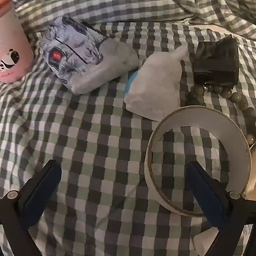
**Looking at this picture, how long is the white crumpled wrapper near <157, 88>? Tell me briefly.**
close to 6.0 centimeters

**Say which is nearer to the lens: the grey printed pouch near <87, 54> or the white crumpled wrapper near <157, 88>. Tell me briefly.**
The white crumpled wrapper is closer.

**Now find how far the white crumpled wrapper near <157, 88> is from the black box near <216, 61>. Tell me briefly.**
My estimate is 7.5 centimeters.

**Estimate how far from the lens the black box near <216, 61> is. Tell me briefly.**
13.0 centimeters or so.

